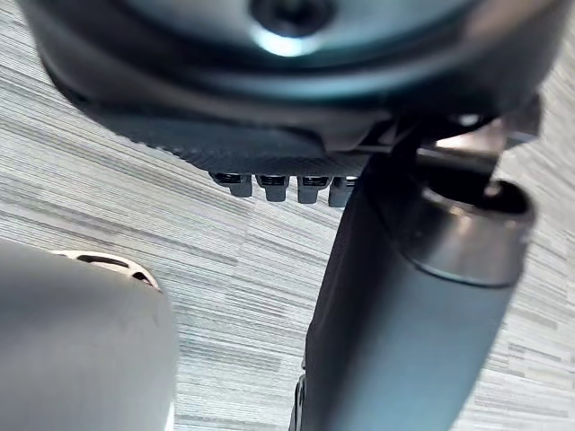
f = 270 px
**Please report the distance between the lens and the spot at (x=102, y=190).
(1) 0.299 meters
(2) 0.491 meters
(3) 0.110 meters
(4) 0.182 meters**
(2)

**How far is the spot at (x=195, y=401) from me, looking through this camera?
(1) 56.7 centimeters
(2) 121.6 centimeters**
(1)

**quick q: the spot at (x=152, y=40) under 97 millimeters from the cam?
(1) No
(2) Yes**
(2)

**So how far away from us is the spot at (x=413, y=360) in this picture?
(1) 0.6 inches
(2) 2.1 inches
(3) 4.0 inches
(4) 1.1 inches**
(2)

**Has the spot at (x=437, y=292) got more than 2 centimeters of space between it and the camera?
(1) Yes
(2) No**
(1)

